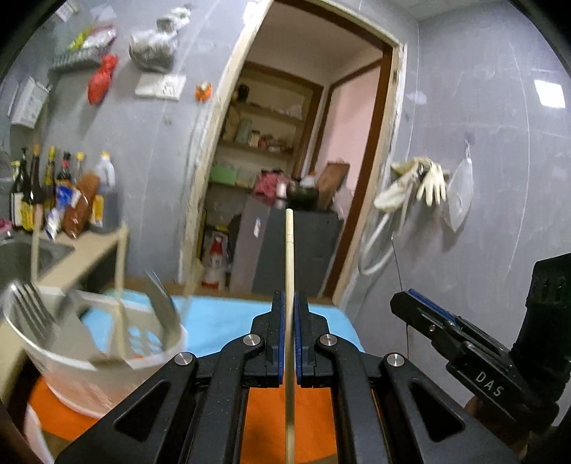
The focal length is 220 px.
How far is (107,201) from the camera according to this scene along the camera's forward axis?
1.616 feet

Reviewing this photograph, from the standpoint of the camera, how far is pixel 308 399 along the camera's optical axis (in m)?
0.242

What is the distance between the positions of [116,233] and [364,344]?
3.829ft

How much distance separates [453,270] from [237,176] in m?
1.836

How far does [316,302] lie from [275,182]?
1371 mm

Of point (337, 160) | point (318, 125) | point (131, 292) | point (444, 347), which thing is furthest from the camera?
point (318, 125)

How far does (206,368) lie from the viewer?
2.62 inches

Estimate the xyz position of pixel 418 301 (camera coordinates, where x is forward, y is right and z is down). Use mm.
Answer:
(129, 92, 42)

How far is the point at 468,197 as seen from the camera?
54.3 cm

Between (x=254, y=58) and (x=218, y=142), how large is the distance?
92.9 cm

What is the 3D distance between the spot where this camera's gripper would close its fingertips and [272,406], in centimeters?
19.5

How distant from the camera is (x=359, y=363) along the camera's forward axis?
6.5cm

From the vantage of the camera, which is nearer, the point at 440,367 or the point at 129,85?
the point at 129,85

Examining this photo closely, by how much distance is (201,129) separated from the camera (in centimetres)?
61.2

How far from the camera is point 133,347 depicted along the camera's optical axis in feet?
0.536

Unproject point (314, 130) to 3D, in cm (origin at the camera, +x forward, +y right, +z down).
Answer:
(188.8, 26.8, -104.6)

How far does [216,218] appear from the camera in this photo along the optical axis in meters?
1.908

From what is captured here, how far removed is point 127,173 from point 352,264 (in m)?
0.991

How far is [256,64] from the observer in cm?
153.8

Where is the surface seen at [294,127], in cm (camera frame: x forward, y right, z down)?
(201.3, 7.9, -114.8)

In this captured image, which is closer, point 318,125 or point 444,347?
point 444,347

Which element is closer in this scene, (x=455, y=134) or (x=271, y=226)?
(x=455, y=134)

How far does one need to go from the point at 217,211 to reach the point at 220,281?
2.072 feet

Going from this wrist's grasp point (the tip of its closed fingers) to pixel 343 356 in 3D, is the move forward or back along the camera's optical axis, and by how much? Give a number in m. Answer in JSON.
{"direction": "back", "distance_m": 0.060}

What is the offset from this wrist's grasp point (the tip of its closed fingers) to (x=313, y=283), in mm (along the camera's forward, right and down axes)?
(1276, 173, 242)

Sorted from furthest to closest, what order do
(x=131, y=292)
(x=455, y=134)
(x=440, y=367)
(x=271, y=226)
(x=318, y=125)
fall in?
(x=318, y=125) > (x=271, y=226) > (x=455, y=134) > (x=440, y=367) > (x=131, y=292)

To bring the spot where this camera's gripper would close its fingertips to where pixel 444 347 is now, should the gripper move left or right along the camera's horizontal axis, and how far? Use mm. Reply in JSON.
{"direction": "right", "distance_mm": 94}
